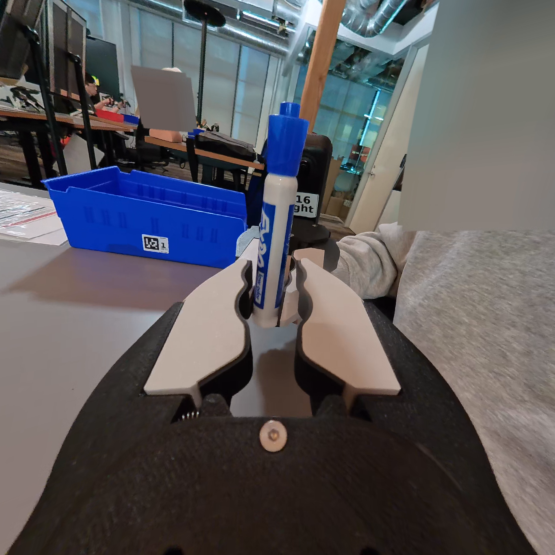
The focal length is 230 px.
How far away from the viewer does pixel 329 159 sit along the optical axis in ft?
0.676

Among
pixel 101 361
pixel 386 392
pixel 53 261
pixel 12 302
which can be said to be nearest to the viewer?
pixel 386 392

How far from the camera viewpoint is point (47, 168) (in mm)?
2503

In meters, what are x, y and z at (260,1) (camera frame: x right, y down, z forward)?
(-0.275, -4.416, 3.723)

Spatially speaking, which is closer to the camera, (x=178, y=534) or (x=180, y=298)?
(x=178, y=534)

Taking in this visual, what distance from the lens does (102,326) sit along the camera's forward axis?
261mm

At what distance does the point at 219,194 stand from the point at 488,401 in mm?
556

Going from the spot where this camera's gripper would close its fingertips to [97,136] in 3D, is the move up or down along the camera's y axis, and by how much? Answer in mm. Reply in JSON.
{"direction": "up", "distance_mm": 1879}

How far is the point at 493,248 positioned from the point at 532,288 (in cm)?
5.2

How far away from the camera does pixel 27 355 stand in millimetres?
215

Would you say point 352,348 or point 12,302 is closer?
point 352,348

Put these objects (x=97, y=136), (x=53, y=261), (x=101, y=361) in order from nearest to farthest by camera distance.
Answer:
(x=101, y=361) < (x=53, y=261) < (x=97, y=136)

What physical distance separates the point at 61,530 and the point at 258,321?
0.117m

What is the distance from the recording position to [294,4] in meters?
3.429

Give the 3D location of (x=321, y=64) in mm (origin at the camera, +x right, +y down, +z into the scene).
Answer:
(420, -2061, 2248)

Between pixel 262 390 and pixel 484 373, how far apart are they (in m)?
0.205

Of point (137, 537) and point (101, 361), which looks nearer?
point (137, 537)

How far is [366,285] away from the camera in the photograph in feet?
1.164

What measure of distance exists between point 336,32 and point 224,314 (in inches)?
123.09

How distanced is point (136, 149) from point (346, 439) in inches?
149.28

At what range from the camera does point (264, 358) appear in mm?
273

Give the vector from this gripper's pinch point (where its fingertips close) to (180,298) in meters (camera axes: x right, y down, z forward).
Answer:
(-0.137, 0.040, 0.188)

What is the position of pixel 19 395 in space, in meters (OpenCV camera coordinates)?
(-0.206, 0.094, 0.186)

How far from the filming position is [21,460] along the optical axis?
15.4 centimetres

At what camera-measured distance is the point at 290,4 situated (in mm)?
3789

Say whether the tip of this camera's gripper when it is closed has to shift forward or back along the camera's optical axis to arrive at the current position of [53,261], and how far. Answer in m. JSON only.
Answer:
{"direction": "forward", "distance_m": 0.193}

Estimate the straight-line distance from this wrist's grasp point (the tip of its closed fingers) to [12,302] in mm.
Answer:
322
